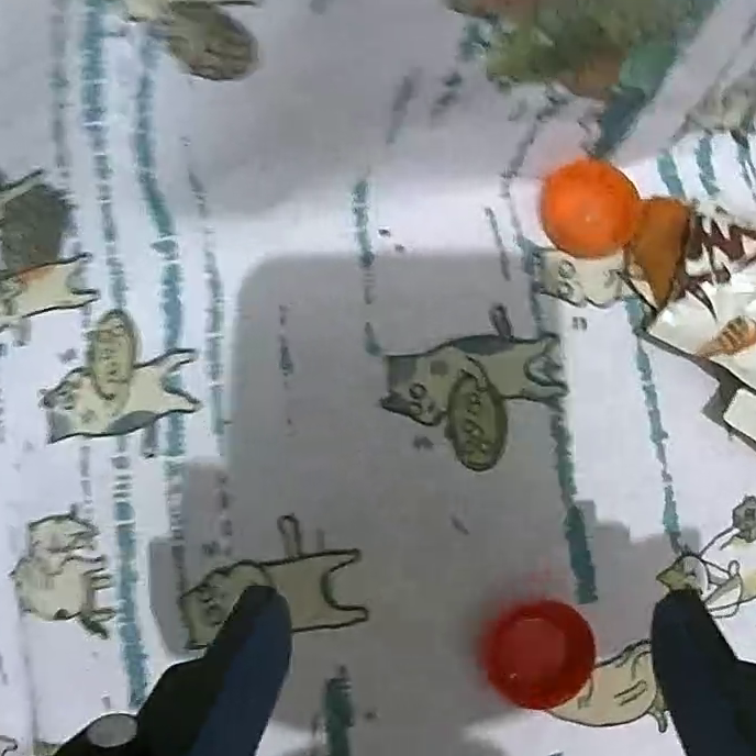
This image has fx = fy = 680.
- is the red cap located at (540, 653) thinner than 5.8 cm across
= yes
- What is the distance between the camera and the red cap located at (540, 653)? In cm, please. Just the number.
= 17.0
